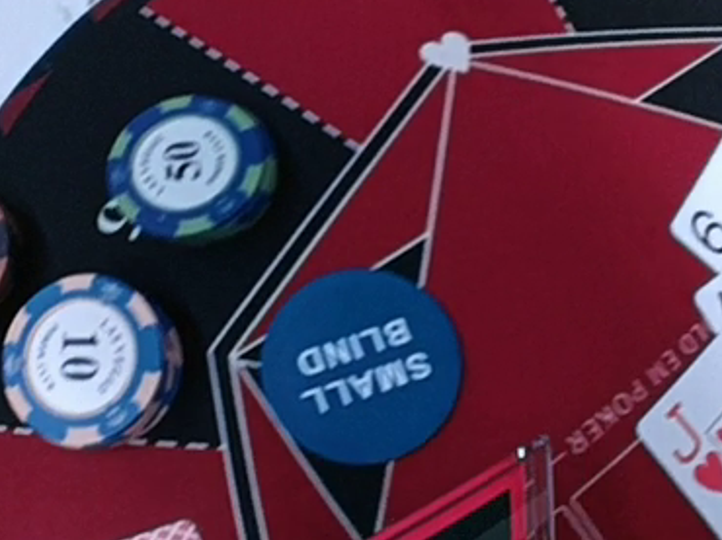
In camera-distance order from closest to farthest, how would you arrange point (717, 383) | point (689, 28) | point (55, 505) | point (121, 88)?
point (55, 505), point (717, 383), point (121, 88), point (689, 28)

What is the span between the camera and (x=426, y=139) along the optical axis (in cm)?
18.9

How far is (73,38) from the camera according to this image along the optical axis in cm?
19.5

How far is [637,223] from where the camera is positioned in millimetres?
184

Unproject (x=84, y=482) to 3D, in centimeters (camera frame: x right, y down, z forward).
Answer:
(-6.7, 5.1, 14.8)

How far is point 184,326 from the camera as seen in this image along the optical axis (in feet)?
0.540

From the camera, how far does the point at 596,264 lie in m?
0.178

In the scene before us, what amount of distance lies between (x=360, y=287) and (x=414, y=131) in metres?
0.051

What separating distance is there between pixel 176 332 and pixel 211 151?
0.151 ft

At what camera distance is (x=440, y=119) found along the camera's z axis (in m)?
0.191

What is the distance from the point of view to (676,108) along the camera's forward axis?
201mm

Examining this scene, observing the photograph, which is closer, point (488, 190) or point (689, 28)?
point (488, 190)

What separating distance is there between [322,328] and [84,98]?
0.102 meters

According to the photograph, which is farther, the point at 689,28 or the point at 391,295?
the point at 689,28

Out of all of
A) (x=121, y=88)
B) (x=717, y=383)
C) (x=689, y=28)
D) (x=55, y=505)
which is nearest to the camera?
(x=55, y=505)

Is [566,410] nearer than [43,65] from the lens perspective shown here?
Yes

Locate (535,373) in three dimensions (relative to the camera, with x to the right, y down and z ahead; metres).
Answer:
(0.044, 0.026, 0.166)

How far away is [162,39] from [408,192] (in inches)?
3.59

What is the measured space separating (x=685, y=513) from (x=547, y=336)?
6.1cm

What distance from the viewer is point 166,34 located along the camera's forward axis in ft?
0.646

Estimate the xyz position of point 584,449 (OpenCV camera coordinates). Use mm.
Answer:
(56, 45, 160)

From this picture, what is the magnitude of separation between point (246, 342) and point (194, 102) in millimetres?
64

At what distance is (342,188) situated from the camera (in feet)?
0.594
